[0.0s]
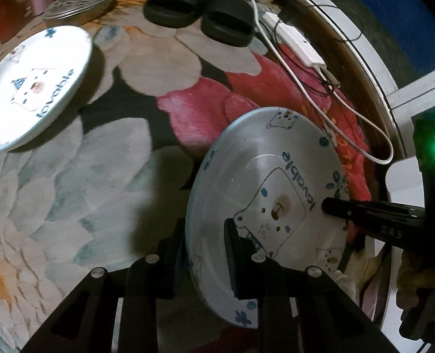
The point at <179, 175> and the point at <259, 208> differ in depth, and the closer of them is the point at <259, 208>.
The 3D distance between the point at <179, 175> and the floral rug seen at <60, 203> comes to 12.5 centimetres.
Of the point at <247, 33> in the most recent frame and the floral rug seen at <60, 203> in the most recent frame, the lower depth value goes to the floral rug seen at <60, 203> in the most recent frame.
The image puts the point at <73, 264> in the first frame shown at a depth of 11.7 centimetres.
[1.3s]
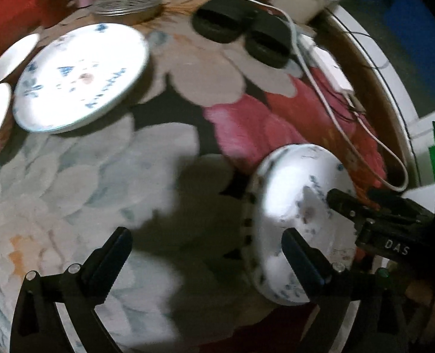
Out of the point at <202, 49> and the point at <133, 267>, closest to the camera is the point at <133, 267>.
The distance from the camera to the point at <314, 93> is 30.5 centimetres.
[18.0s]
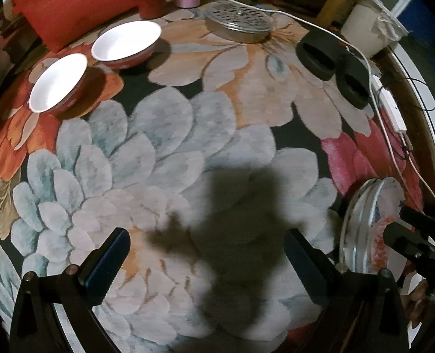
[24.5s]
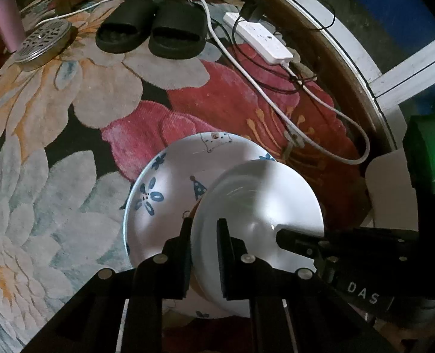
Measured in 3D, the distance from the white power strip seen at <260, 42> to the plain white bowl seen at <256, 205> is 35.0 centimetres.
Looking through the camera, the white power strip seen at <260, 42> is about 30.8 centimetres away.
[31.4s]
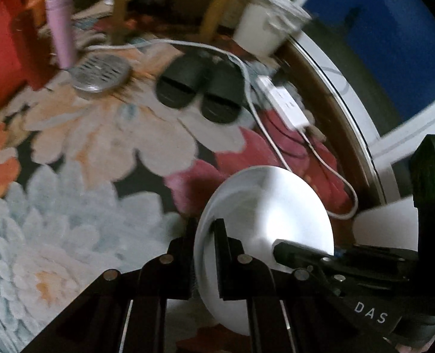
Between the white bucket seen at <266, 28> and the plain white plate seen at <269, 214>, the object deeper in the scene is the white bucket.
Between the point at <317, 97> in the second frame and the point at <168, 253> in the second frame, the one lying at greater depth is the point at <317, 97> in the second frame.
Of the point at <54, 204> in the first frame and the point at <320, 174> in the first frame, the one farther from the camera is the point at <320, 174> in the first frame.
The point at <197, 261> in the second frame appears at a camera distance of 17.2 centimetres.
